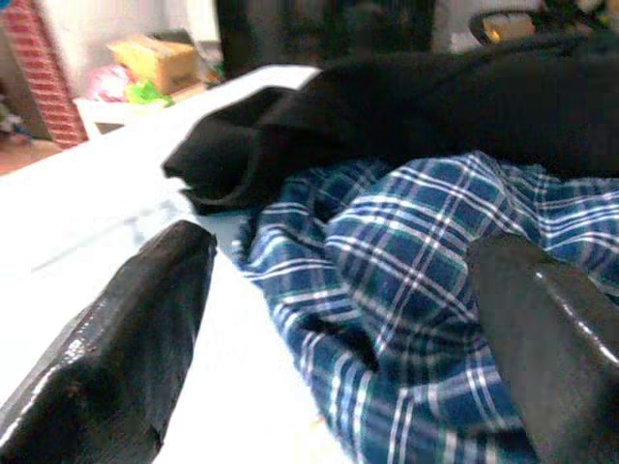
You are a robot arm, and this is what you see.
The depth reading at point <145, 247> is 3.2 in.
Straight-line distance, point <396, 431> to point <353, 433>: 0.5 in.
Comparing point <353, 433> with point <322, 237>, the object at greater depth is point <322, 237>.
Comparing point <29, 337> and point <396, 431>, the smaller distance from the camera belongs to point <396, 431>.
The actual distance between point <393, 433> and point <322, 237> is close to 3.4 in.
